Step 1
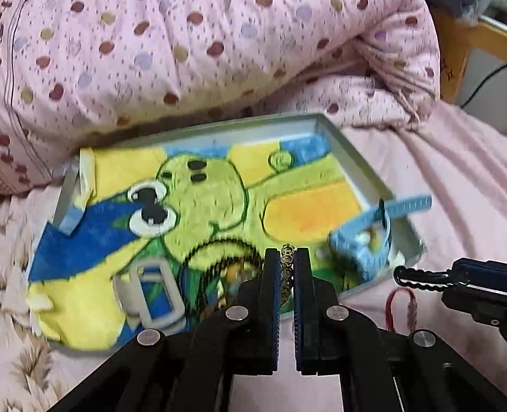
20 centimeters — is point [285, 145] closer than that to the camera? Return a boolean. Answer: False
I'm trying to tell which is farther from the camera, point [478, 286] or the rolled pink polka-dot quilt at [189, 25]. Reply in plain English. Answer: The rolled pink polka-dot quilt at [189, 25], it's more distant.
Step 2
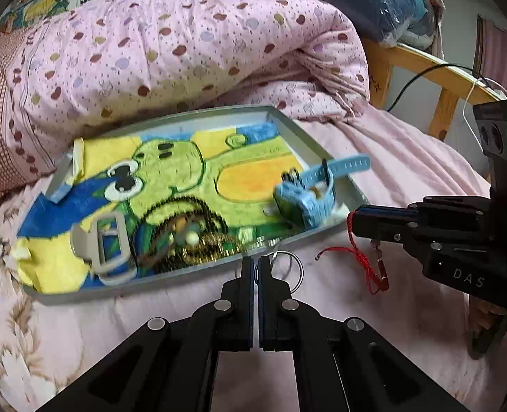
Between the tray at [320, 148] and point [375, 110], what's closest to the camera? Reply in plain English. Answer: Closer: the tray at [320, 148]
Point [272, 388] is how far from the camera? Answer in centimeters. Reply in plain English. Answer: It's about 10.1 centimeters away.
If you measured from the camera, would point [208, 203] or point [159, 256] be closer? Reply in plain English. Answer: That would be point [159, 256].
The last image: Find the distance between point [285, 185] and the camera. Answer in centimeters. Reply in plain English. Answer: About 17.9 centimeters from the camera.
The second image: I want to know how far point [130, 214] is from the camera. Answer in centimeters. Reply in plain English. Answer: Roughly 19.9 centimeters.
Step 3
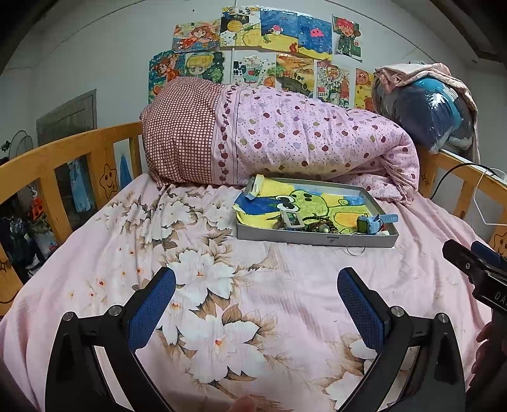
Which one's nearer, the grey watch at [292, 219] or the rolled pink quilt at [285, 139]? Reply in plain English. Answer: the grey watch
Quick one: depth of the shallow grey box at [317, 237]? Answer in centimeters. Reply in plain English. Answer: 34.7 centimeters or so.
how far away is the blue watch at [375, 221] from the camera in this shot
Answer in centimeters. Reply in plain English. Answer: Looks like 34.8 centimeters.
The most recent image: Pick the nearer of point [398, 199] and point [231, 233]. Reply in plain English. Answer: Point [231, 233], I think.
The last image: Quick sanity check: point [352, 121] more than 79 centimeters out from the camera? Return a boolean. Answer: False
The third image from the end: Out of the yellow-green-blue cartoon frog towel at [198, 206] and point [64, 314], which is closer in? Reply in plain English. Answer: Looks like point [64, 314].
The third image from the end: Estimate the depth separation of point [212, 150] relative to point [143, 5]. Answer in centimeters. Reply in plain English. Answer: 11.2 centimeters more distance.
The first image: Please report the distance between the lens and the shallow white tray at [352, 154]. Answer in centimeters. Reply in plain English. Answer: I'd say 32.9 centimeters.
